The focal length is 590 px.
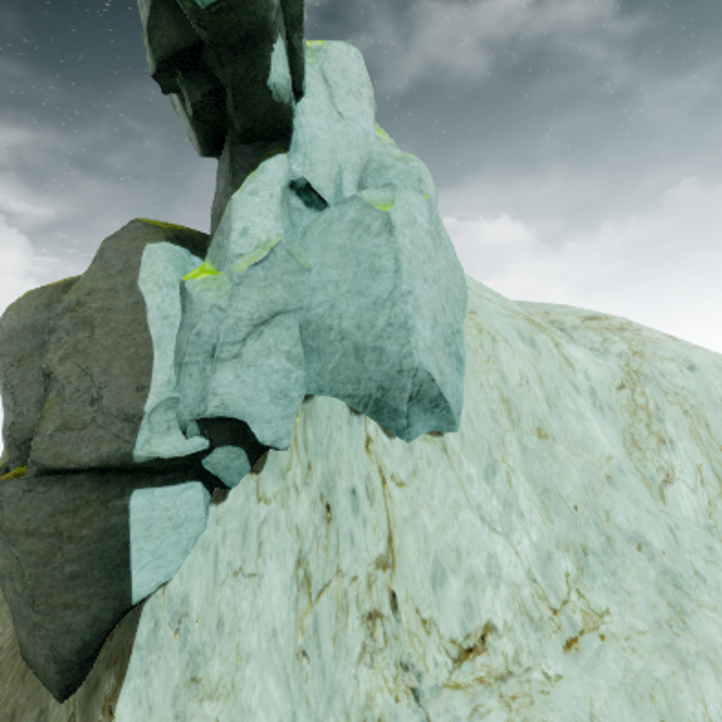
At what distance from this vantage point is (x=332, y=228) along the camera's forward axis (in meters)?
14.9

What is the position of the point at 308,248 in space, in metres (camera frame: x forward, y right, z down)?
(15.03, -1.31, -2.96)

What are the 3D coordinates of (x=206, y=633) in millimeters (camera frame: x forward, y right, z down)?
(14622, -3531, 6226)

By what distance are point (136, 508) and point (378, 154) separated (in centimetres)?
1152

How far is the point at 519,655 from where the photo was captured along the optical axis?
1257 cm

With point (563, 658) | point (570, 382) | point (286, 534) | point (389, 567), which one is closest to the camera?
point (563, 658)

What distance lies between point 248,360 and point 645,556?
10178mm

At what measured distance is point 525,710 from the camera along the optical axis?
38.6 feet

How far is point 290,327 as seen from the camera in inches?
586

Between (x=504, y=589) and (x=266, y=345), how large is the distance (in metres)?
7.82

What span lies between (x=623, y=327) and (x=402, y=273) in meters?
8.03

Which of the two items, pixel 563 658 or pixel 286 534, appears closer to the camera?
pixel 563 658

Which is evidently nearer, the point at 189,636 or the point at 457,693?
the point at 457,693

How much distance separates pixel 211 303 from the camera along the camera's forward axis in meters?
14.0

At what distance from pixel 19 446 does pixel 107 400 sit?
3.39 meters

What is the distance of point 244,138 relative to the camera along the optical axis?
49.1ft

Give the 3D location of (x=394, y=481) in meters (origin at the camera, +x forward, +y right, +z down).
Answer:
(14.25, 0.85, 2.78)

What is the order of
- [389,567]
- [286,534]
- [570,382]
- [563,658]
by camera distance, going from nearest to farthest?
1. [563,658]
2. [389,567]
3. [286,534]
4. [570,382]

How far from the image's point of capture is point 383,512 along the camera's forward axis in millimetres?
13991

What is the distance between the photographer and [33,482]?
49.3 ft

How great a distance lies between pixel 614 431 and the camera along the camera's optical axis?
594 inches

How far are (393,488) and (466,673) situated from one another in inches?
158
